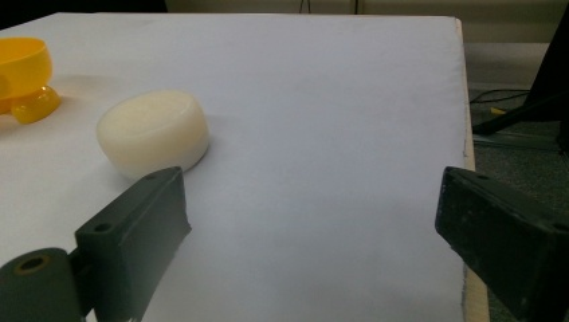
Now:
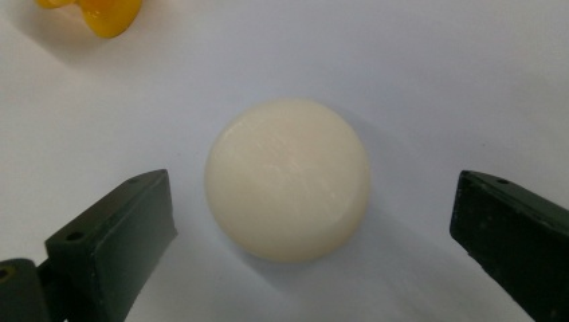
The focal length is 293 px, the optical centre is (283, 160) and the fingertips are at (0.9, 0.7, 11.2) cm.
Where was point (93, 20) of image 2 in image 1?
[19, 113]
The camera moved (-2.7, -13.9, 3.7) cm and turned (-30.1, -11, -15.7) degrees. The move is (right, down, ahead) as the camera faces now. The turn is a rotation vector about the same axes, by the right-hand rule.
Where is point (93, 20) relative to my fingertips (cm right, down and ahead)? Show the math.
In image 1: (19, 113)
Lens distortion: small
Corrected for the turn = (19, 113) rotated by (30.1, 11, 15.7) degrees = (90, -136)
Parallax in y = -136 - 20 = -156 px
Pixels from centre = -136 - 160 = -296 px
Depth = (focal length * move down - pixels from centre * move ahead) / parallax = (293 * (-13.9) - (-296) * 3.7) / (-156) = (-4072.7 - (-1095.2)) / (-156) = -2977.5 / (-156) = 19.1 cm
Right of the camera: about -12.6 cm
Down from the camera: about -9.2 cm
From the fingertips = (right, down, depth) - fingertips = (-12.6, -9.2, 19.1) - (0.9, 0.7, 11.2) = (-13.5, -9.9, 7.9) cm
Would closing now pinch that exact spot? no
